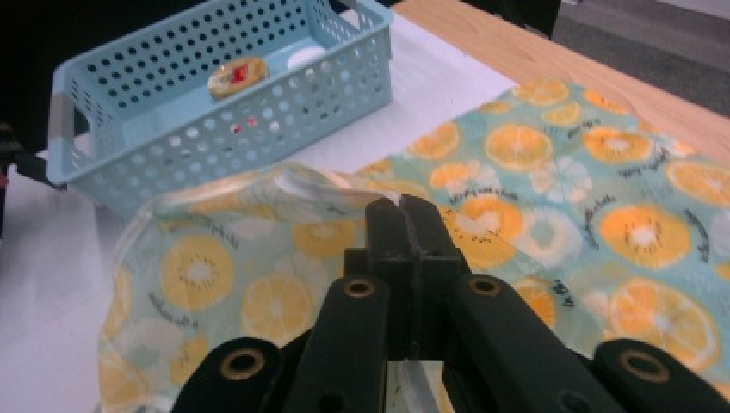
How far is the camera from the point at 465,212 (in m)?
0.276

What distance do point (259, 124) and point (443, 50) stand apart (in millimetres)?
225

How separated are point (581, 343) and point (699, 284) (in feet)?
0.255

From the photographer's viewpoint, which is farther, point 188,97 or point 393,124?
point 188,97

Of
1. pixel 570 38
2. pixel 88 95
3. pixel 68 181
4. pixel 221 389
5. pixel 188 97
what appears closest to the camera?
pixel 221 389

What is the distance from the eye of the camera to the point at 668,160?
0.855ft

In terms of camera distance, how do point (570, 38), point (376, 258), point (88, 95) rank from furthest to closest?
point (570, 38) → point (88, 95) → point (376, 258)

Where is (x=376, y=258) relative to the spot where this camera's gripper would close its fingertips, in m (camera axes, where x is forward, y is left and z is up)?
(-0.031, 0.006, -0.003)

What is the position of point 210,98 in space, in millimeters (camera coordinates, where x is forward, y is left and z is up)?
(437, 179, 127)

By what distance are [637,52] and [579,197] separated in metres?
1.414

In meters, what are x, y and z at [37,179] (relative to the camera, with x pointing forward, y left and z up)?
(0.334, 0.294, 0.025)

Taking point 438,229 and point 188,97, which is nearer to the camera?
point 438,229

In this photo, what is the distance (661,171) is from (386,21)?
23.3 cm

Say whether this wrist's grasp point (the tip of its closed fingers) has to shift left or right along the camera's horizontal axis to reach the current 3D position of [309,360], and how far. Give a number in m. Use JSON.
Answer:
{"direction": "left", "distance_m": 0.017}

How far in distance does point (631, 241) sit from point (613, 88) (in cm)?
19.1

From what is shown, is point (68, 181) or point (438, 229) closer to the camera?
point (438, 229)

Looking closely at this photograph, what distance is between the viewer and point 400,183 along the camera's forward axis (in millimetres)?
303

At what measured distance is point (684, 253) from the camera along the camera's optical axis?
224 millimetres

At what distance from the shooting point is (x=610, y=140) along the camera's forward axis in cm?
28.3

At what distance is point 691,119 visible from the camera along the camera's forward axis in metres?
0.313

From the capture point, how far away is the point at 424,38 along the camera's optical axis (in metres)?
0.430

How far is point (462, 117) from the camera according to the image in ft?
1.073

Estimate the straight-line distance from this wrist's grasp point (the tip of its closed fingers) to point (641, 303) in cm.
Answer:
18.7

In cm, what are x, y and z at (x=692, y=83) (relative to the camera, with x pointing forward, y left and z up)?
(115.6, -102.7, 38.6)

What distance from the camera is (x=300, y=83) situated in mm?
303

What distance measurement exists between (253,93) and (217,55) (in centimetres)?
20.5

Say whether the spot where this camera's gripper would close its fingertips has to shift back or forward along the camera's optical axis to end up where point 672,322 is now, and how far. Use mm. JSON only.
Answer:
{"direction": "forward", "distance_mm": 91}
